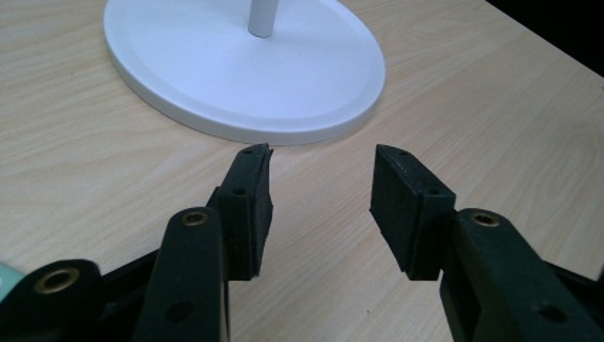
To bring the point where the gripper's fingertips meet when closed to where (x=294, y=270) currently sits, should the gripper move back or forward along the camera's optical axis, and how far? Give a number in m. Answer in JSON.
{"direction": "forward", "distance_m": 0.040}

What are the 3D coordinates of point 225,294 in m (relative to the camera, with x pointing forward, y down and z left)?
(0.062, 0.025, 0.015)

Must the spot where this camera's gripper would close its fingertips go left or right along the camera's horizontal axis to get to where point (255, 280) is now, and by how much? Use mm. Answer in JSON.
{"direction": "left", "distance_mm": 31}

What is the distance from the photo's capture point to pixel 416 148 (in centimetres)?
22.6

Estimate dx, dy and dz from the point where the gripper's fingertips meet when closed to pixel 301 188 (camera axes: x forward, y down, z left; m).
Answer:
(0.068, 0.008, 0.010)

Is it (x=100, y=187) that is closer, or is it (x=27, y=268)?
(x=27, y=268)

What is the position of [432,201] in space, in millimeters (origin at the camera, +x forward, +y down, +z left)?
(78, 8, -33)

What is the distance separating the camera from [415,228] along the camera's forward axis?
0.082m

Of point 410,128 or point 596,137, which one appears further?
point 596,137

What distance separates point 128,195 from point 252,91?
0.095 m

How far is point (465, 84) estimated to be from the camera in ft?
0.975

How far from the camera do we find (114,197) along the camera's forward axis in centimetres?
14.8

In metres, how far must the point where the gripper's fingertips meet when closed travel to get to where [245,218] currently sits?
0.043

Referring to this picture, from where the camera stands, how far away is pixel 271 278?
146 mm

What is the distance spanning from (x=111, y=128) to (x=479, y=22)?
44.0cm

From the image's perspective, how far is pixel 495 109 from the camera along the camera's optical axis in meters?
0.286

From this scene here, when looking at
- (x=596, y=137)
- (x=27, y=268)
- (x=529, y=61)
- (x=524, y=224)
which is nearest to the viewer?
(x=27, y=268)

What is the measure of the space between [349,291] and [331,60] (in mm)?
172

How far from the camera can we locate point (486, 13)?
0.423 meters

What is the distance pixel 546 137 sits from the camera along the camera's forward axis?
0.928 feet

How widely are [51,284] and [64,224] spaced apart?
98mm

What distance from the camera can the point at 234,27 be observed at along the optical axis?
0.760ft

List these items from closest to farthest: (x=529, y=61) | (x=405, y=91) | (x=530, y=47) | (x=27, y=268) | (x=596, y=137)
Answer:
(x=27, y=268) < (x=405, y=91) < (x=596, y=137) < (x=529, y=61) < (x=530, y=47)

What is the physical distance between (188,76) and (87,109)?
0.192 ft

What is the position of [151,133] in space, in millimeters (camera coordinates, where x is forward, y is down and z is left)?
(174, -22, 85)

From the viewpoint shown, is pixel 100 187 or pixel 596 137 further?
pixel 596 137

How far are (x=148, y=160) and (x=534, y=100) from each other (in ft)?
1.191
